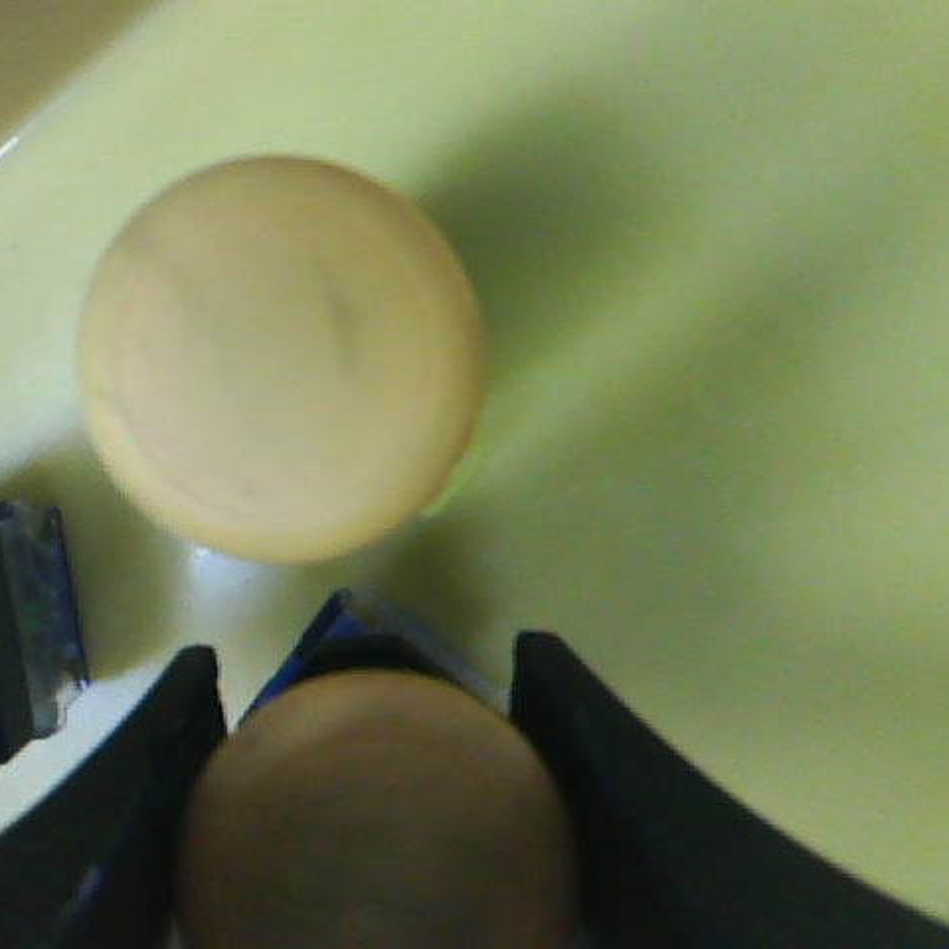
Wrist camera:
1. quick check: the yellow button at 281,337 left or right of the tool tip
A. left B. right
A. left
